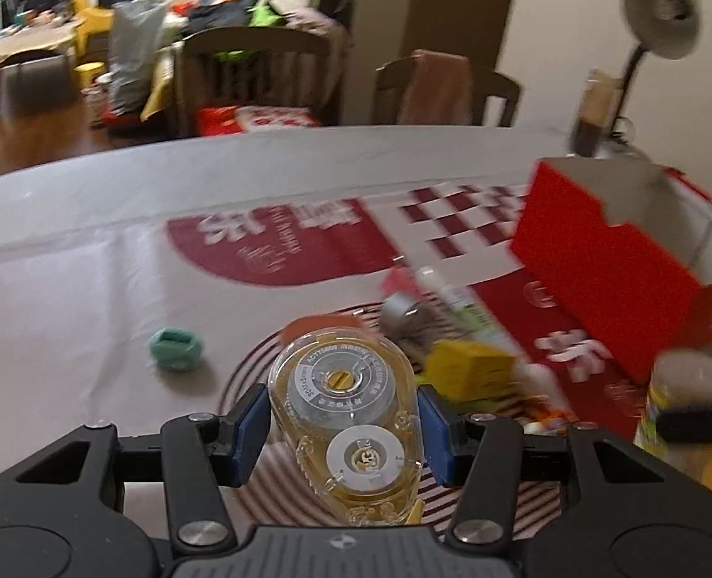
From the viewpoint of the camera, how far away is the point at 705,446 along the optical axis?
0.520 ft

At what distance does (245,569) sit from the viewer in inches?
2.05

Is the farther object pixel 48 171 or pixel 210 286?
pixel 48 171

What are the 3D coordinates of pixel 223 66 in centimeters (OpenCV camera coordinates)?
(-51.1, -87.0, 163.6)

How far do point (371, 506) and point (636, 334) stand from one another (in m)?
0.313

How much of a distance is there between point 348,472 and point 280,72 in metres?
1.910

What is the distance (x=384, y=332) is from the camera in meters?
0.354

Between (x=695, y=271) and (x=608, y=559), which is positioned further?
(x=695, y=271)

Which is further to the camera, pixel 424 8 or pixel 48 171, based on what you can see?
pixel 424 8

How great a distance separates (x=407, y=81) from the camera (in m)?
1.094

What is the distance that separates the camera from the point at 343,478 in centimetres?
12.6

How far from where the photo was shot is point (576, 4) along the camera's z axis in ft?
3.203

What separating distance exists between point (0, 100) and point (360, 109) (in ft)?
9.058

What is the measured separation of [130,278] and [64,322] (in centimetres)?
7.4

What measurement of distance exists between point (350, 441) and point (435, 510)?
16.3cm

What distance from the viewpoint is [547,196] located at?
0.412 metres

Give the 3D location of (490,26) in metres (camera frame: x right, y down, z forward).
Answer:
(0.776, -1.488, 2.302)

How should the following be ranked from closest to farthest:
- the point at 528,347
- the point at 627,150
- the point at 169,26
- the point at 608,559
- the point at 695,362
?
the point at 608,559, the point at 695,362, the point at 528,347, the point at 627,150, the point at 169,26

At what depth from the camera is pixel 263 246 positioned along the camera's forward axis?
0.434m

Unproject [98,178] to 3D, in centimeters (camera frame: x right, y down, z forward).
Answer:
(-30.8, -13.2, 49.3)

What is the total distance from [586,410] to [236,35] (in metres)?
1.286

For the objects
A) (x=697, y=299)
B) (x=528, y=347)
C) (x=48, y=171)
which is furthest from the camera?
(x=48, y=171)

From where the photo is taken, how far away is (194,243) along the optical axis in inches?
16.72
